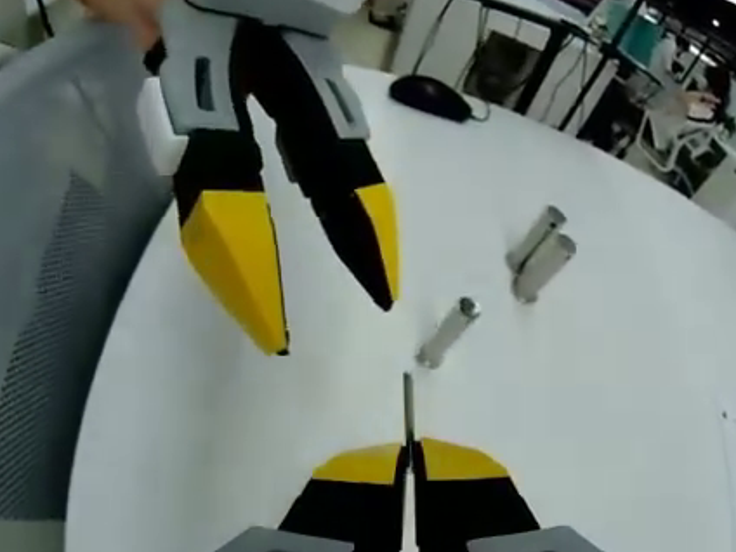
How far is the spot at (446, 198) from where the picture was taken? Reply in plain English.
334 millimeters or so.

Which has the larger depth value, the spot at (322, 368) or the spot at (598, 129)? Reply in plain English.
The spot at (598, 129) is the farther one.

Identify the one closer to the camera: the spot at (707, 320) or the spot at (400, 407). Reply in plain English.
Pretty sure it's the spot at (400, 407).

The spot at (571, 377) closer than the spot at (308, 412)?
Nope.

